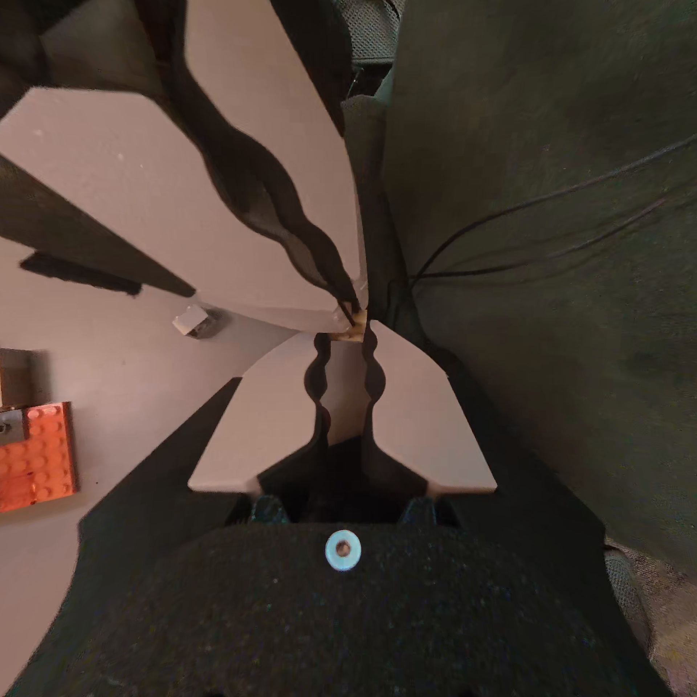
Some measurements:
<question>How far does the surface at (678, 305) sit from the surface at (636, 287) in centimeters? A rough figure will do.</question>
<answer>1 centimetre.</answer>
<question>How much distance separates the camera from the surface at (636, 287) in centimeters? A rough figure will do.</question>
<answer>10 centimetres.</answer>
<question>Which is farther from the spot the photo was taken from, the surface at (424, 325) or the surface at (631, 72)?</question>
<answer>The surface at (424, 325).</answer>
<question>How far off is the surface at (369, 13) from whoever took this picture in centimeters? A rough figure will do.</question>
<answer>25 centimetres.</answer>
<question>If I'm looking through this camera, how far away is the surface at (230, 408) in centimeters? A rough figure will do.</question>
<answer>8 centimetres.</answer>
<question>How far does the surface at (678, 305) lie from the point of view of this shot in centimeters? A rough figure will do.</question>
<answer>9 centimetres.</answer>
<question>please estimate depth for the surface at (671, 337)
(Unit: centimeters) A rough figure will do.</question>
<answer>9 centimetres.</answer>
